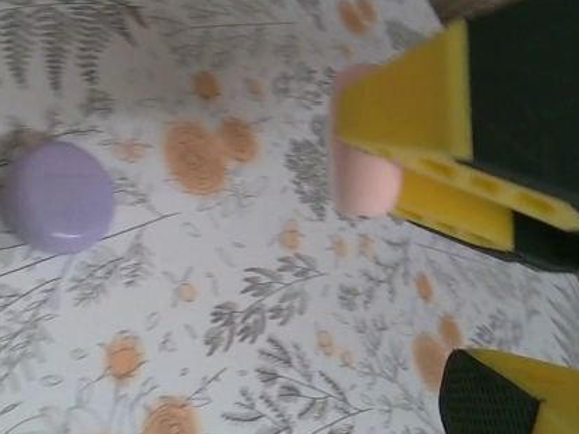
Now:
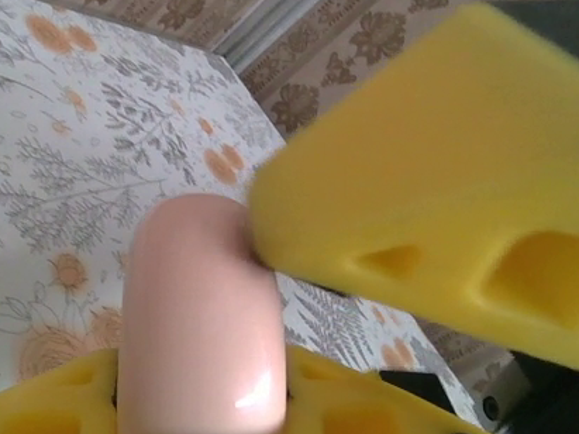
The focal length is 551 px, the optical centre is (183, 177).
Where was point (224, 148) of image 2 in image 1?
[359, 0]
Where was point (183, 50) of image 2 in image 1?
out of view
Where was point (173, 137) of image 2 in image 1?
out of view
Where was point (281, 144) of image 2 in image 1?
[422, 3]
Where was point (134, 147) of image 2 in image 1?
out of view
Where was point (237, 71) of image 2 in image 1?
out of view
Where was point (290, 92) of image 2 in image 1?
out of view
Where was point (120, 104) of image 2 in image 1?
out of view
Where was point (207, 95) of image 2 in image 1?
out of view
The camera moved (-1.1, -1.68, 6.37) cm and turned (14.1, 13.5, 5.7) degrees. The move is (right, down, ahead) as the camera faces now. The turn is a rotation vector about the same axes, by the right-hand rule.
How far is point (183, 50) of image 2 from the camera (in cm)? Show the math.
In image 1: out of view, so can't triangulate
Depth by eye ≈ 61.9 cm
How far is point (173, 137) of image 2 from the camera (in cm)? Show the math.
In image 1: out of view, so can't triangulate
Depth by eye ≈ 45.8 cm
